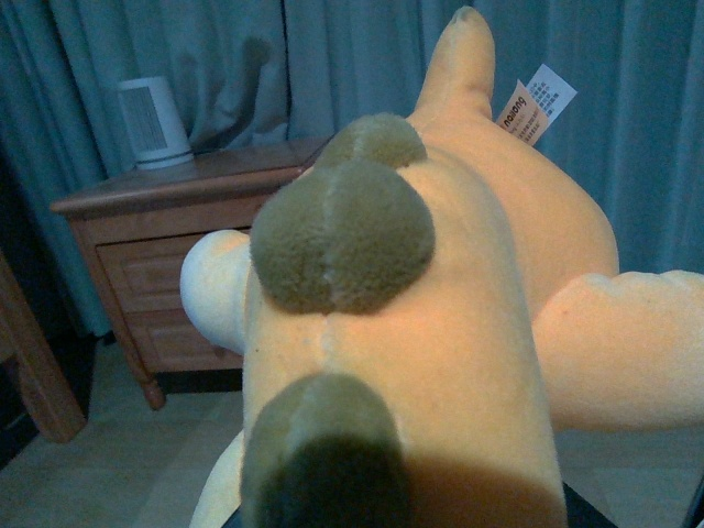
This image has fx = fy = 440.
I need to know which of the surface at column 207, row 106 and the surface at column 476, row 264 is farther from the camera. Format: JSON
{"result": "surface at column 207, row 106"}

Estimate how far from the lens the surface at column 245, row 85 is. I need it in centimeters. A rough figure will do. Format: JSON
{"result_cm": 100}

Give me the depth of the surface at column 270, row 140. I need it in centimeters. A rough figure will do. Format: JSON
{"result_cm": 104}

